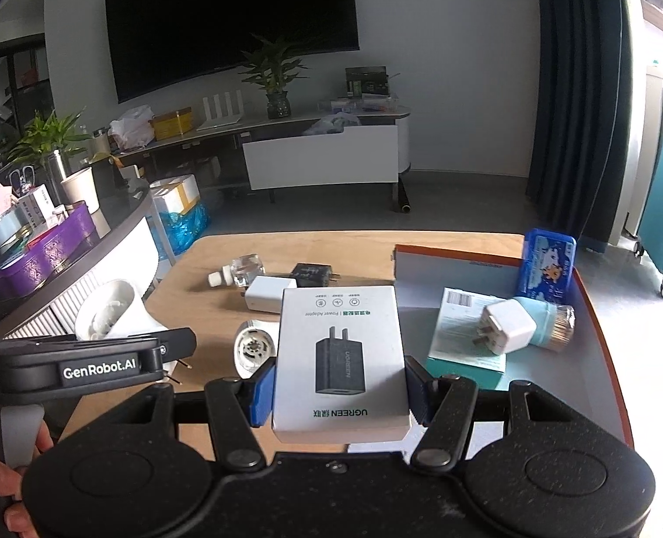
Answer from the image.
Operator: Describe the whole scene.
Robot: In a room with grey walls, a black gripper holds a white box over a light wooden table scattered with plugs and small items, next to a shallow tray holding a few more. Behind it, a low cabinet with a plant and a white router stands beneath a large wall-mounted TV. A dark curtain hangs on the right, and a cluttered dark table with a purple container is on the left.
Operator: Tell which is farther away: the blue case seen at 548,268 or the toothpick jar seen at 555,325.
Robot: The blue case is farther.
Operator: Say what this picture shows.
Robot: A black gripper holds a white UGREEN power adapter box above a wooden table with chargers and other small items on it.
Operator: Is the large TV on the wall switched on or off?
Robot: It looks switched off.
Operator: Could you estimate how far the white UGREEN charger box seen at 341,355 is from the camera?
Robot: Somewhere near 4.8 inches.
